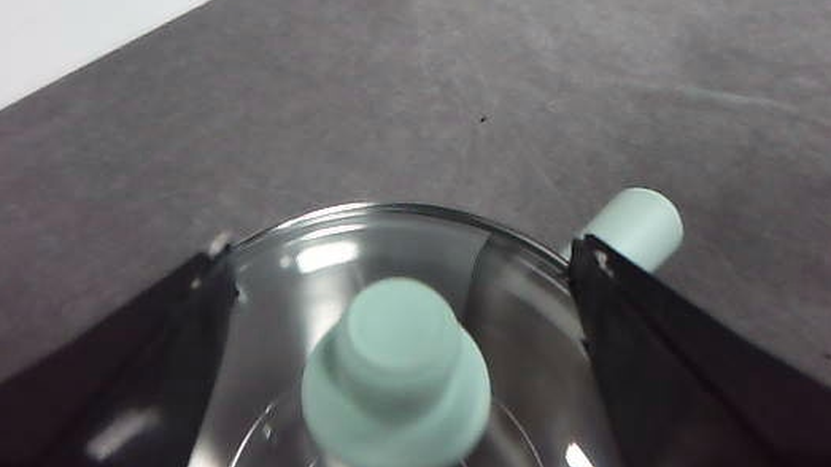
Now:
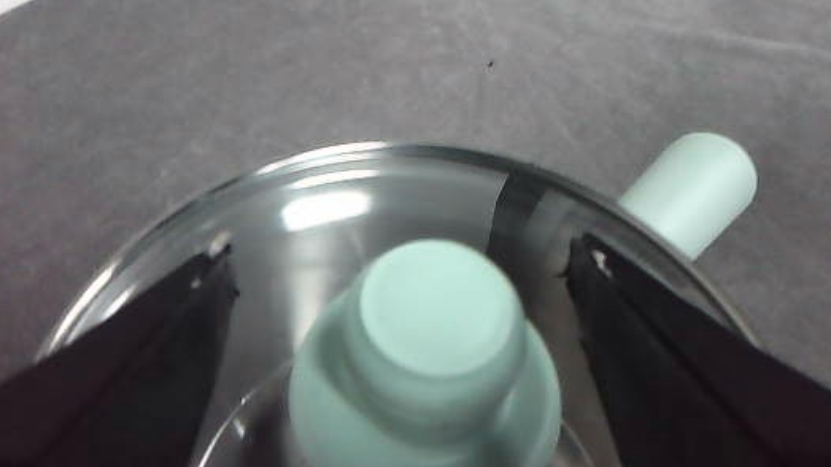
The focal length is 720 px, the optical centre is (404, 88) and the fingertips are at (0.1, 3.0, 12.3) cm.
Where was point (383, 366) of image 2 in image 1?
[361, 364]
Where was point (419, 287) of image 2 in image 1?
[389, 310]
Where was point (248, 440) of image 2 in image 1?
[273, 440]
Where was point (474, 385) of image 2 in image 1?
[424, 376]
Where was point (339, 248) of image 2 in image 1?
[343, 285]
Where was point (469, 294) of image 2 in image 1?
[423, 315]
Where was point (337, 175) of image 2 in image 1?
[342, 228]
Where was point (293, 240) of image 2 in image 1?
[306, 280]
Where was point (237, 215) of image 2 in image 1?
[262, 261]
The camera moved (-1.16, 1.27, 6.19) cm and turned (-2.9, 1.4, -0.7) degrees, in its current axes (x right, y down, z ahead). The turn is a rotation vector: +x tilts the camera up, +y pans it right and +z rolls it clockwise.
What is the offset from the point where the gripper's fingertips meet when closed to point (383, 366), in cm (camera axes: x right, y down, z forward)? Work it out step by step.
Same point in image 1: (361, 364)
Lens distortion: small
Corrected for the turn = (361, 364) rotated by (2.9, -1.4, 0.7) degrees = (341, 323)
Disparity in y = 323 − 366 = -43 px
Pixels from centre = 323 − 88 = 235 px
Depth = (focal length × move down − pixels from centre × move ahead) / disparity = (720 × 1.27 − 235 × 6.19) / (-43) = (914.4 − 1454.65) / (-43) = -540.25 / (-43) = 12.6 cm
Right of the camera = (x − centre x) × depth / focal length = (383 − 404) × 12.6 / 720 = -0.4 cm
Down from the camera = (y − centre y) × depth / focal length = (366 − 88) × 12.6 / 720 = 4.9 cm
From the fingertips = (right, down, depth) − fingertips = (-0.4, 4.9, 12.6) − (0.1, 3.0, 12.3) = (-0.5, 1.9, 0.3) cm
Between the fingers? maybe
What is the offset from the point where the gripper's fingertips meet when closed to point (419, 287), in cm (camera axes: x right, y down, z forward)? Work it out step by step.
Same point in image 1: (389, 310)
Lens distortion: small
Corrected for the turn = (389, 310) rotated by (2.9, -1.4, 0.7) degrees = (369, 271)
Disparity in x = 369 − 419 = -50 px
Pixels from centre = 369 − 404 = -35 px
Depth = (focal length × move right − pixels from centre × move ahead) / disparity = (720 × (-1.16) − (-35) × 6.19) / (-50) = (-835.2 − (-216.65)) / (-50) = -618.55 / (-50) = 12.4 cm
Right of the camera = (x − centre x) × depth / focal length = (419 − 404) × 12.4 / 720 = 0.3 cm
Down from the camera = (y − centre y) × depth / focal length = (287 − 88) × 12.4 / 720 = 3.4 cm
From the fingertips = (right, down, depth) − fingertips = (0.3, 3.4, 12.4) − (0.1, 3.0, 12.3) = (0.2, 0.4, 0.1) cm
Between the fingers? yes
